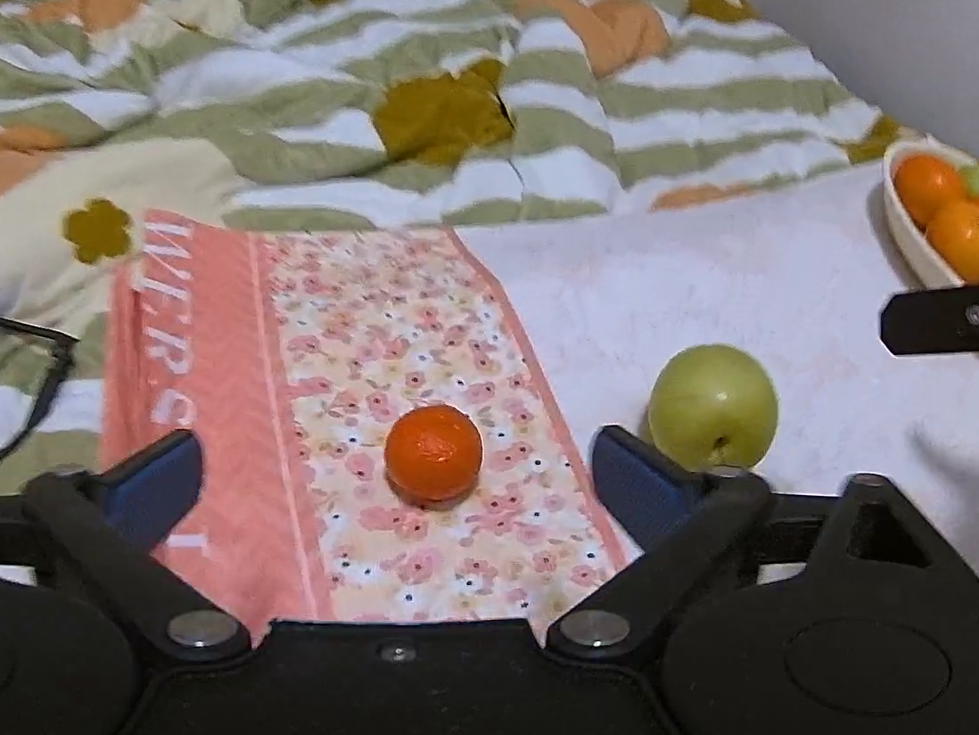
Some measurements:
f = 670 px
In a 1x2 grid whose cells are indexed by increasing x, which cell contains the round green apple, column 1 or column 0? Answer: column 1
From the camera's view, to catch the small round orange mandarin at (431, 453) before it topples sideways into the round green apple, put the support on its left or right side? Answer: right
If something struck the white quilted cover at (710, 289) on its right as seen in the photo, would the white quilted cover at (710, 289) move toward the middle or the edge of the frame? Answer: the middle
